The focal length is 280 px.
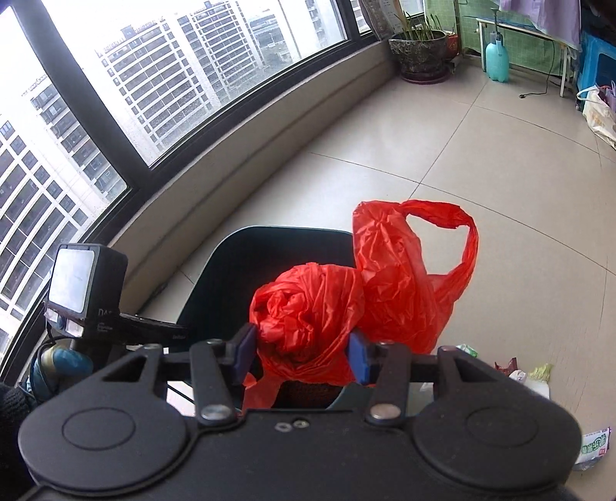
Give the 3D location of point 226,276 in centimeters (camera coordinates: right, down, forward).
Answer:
(-12.4, 2.6, 44.5)

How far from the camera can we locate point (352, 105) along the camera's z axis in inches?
43.57

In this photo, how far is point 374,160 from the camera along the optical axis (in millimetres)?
840

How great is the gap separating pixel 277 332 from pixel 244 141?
86.6cm

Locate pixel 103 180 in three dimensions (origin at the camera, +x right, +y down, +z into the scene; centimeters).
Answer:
(-57.4, -22.9, 64.8)

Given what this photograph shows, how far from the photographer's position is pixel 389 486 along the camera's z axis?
0.04m

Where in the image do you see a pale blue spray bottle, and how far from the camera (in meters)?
[497,58], 0.872 meters

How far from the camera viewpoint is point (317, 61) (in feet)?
3.08

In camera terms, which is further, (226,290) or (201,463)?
(226,290)

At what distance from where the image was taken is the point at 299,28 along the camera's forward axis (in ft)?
2.83

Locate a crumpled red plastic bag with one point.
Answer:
(312, 308)

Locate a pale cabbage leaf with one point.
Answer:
(541, 372)

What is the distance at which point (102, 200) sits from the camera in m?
0.67

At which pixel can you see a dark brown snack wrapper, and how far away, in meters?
(506, 364), 0.413 meters

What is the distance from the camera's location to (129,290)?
782 millimetres

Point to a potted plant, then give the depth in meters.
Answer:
[420, 50], 0.956 meters

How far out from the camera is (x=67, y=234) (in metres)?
0.62

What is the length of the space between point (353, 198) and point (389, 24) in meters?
1.15

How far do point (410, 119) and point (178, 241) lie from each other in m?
0.93

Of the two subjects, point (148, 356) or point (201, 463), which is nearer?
point (201, 463)

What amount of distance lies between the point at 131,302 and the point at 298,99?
91.0 centimetres
